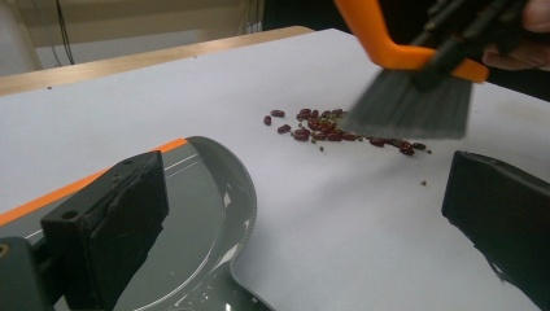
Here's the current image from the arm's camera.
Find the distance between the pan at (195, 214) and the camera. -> It's 211 millimeters away.
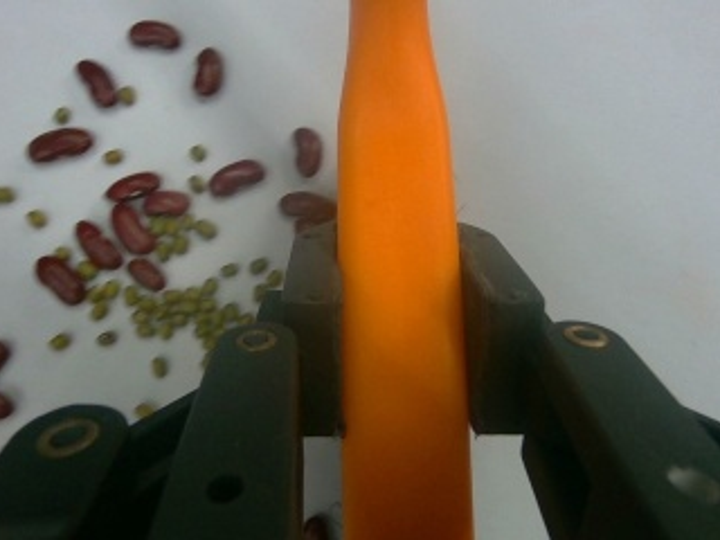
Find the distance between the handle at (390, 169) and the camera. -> It's 83 millimeters away.
